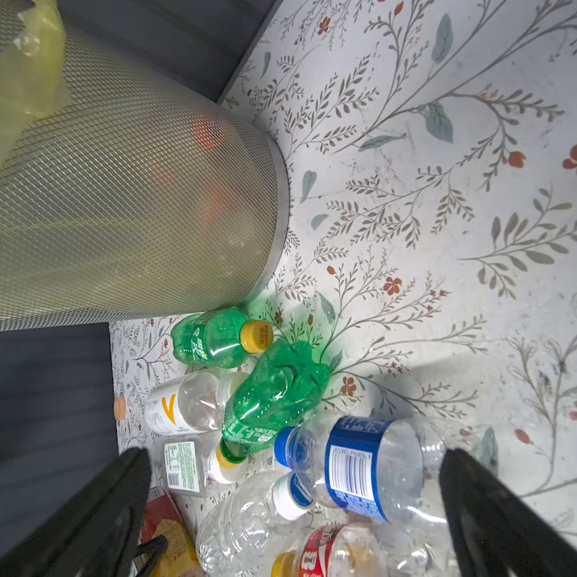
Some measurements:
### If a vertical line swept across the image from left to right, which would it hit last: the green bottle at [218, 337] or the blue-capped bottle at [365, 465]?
the blue-capped bottle

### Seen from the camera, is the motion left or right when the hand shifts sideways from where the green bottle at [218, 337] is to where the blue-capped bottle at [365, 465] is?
right

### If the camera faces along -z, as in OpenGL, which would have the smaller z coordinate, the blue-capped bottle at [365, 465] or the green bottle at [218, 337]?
the green bottle

